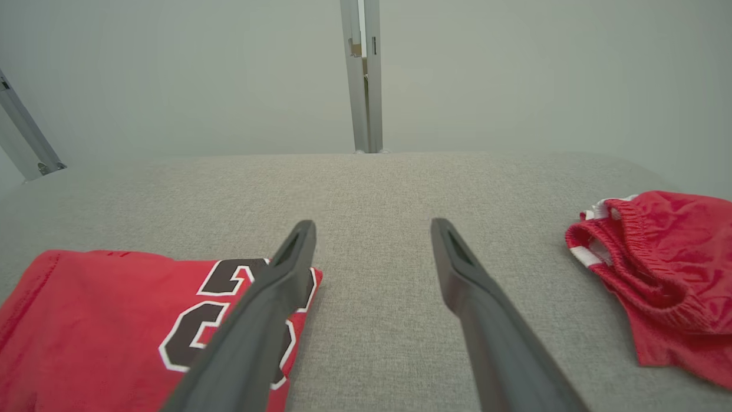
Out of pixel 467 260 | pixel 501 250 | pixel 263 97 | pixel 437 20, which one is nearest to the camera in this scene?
pixel 467 260

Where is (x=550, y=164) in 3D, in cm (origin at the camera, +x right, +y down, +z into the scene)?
(25.8, -5.8, 40.6)

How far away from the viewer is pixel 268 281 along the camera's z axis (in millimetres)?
80

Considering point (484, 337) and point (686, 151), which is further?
point (686, 151)

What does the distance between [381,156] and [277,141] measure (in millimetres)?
438

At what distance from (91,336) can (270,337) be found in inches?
7.61

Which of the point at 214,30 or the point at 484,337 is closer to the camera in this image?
the point at 484,337

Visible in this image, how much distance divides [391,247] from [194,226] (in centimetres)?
21.9

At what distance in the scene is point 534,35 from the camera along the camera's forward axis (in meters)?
0.586

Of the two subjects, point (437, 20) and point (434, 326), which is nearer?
point (434, 326)

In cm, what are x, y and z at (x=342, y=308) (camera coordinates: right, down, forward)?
(-1.8, 8.0, 22.5)

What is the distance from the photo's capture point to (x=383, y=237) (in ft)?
0.935

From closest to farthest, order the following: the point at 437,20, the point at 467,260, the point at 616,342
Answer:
the point at 467,260 < the point at 616,342 < the point at 437,20

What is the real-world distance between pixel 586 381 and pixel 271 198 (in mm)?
330

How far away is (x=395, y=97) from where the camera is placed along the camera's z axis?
0.697m

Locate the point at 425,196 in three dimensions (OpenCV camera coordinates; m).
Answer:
(0.070, -0.011, 0.340)

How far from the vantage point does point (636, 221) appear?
0.734 ft

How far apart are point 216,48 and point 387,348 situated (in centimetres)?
75.8

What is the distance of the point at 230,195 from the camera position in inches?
14.46

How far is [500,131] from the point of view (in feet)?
2.320

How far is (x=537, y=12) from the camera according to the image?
0.563 metres

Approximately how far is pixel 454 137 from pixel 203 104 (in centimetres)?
65.7

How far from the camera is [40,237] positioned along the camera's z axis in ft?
1.078
